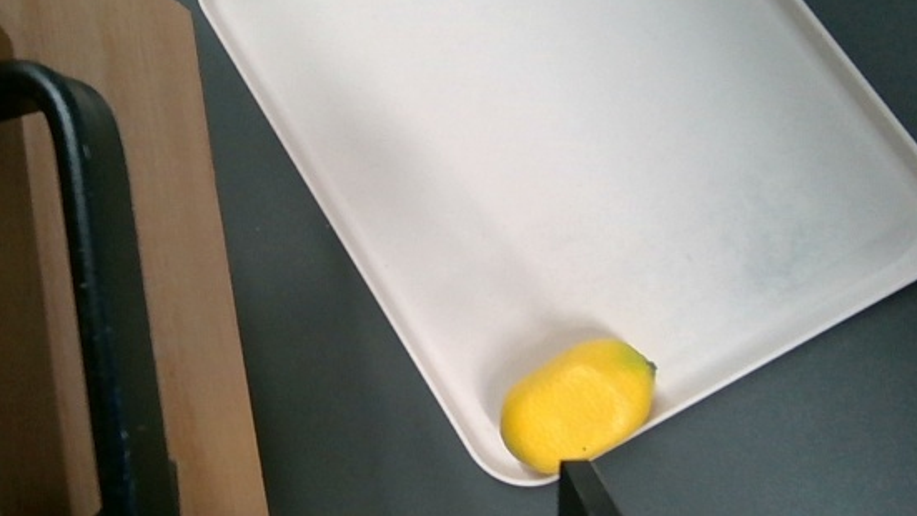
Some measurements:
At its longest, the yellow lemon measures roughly 8.2 cm.
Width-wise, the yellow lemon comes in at 4.9 cm.
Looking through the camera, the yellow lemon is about 31.0 cm away.
